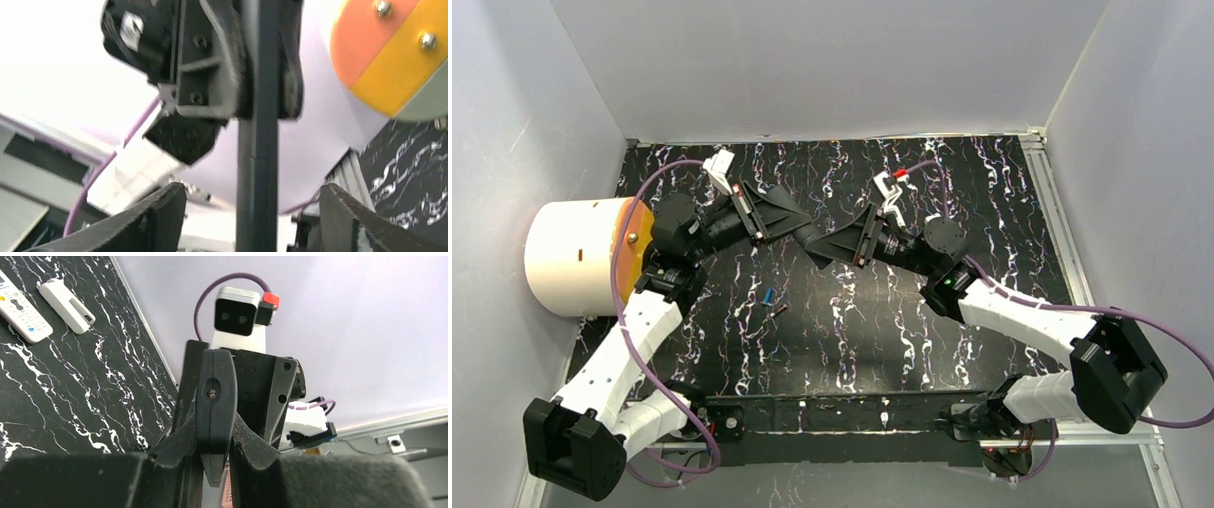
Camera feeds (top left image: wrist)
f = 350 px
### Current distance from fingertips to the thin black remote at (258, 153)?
The separation between the fingertips and the thin black remote at (258, 153) measures 4 cm.

